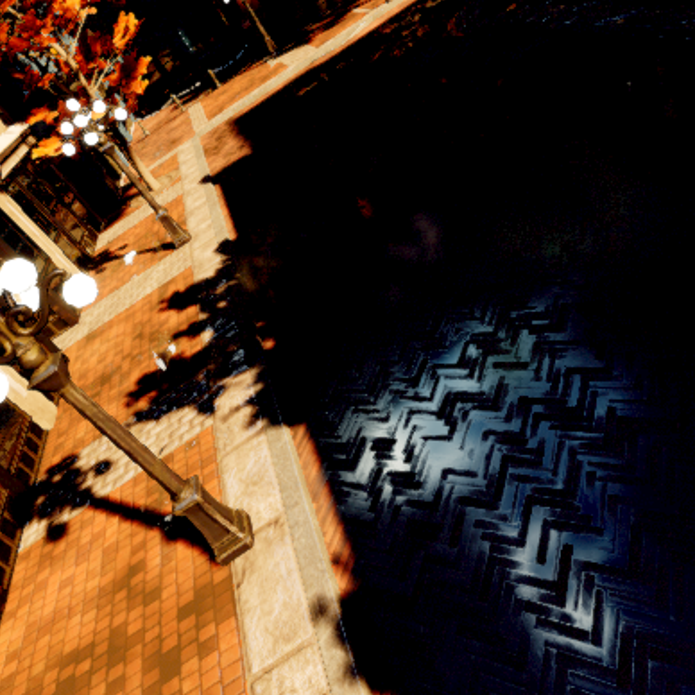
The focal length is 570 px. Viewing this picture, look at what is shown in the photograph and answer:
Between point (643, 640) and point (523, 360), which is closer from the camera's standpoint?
point (643, 640)

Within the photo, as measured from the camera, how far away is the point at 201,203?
45.6 feet

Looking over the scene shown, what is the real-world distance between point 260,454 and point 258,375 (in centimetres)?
132

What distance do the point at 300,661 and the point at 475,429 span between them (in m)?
2.39

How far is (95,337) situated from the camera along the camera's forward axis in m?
11.3

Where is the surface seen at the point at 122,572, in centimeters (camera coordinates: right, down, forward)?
(-241, 234, 647)

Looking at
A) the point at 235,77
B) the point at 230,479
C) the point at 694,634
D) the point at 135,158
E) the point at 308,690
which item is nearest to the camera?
the point at 694,634

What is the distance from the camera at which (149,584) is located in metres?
6.16

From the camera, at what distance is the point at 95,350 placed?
10864 millimetres

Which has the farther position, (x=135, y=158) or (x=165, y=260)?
(x=135, y=158)

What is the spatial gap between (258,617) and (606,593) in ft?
9.06

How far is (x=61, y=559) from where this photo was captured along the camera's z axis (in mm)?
7126

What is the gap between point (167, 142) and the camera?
22.2 m

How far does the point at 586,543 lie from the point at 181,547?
12.9 ft

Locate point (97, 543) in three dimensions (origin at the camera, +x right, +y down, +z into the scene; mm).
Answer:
(-2921, 2221, 6994)

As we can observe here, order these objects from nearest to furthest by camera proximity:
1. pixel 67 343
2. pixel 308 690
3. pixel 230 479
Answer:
pixel 308 690
pixel 230 479
pixel 67 343

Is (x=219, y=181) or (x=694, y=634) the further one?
(x=219, y=181)

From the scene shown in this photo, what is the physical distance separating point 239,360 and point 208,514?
2933 millimetres

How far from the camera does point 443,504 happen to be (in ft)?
17.2

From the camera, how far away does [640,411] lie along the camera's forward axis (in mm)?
4919

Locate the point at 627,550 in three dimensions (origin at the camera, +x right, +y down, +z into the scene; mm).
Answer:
(1927, 1359, 4324)

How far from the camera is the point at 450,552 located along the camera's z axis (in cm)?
495

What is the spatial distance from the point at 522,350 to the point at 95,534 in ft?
17.6
